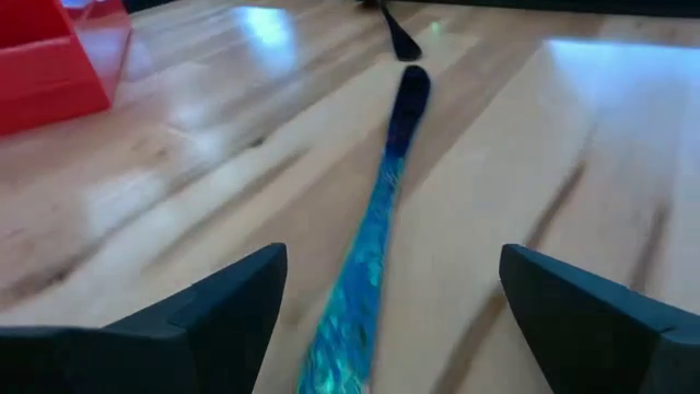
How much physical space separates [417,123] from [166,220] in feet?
0.48

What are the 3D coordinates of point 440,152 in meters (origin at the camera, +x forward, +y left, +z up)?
(0.199, -0.049, 0.027)

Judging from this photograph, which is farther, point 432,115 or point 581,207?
point 432,115

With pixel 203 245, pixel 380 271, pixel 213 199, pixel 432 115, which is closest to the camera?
pixel 380 271

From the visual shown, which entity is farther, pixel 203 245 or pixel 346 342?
pixel 203 245

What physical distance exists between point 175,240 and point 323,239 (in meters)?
0.07

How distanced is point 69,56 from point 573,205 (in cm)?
30.4

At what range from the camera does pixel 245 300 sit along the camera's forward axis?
7.8 cm

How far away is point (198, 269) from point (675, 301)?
0.581ft

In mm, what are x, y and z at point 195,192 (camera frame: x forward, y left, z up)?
(190, 85, 5)

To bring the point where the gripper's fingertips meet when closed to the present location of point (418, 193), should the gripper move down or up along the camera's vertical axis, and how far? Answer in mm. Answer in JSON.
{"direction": "up", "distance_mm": 23}

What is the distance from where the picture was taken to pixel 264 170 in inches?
7.90

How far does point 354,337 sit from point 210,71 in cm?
30.1

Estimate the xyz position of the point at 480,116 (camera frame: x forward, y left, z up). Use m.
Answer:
(0.223, -0.081, 0.053)

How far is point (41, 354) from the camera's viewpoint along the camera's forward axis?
3.5cm

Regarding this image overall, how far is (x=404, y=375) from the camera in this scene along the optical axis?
4.27 inches

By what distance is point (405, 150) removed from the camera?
0.634ft

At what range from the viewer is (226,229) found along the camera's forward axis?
16.6cm

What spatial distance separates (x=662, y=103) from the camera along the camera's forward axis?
21.3cm

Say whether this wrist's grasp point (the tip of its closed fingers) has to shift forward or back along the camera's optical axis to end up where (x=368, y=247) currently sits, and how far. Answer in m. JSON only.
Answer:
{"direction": "forward", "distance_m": 0.033}

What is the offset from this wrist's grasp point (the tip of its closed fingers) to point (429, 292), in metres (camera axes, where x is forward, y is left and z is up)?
(0.021, -0.018, -0.015)

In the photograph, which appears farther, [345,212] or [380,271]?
[345,212]

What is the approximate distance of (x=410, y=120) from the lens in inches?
8.39

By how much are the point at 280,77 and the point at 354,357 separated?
25.7 cm

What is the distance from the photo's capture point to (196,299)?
0.07 meters

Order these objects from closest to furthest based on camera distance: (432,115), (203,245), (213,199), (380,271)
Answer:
(380,271), (203,245), (213,199), (432,115)

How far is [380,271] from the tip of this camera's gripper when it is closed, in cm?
2.7
